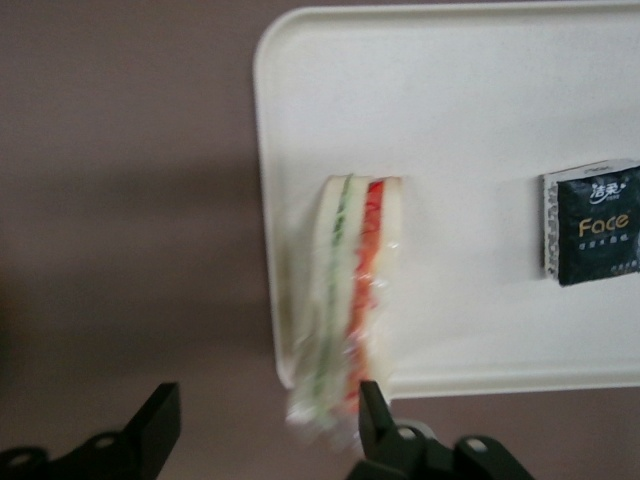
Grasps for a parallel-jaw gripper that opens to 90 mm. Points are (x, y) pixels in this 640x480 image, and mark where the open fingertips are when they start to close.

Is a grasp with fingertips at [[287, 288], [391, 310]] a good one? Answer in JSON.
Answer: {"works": true}

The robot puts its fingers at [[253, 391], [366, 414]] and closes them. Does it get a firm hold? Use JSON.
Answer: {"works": false, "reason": "off_balance"}

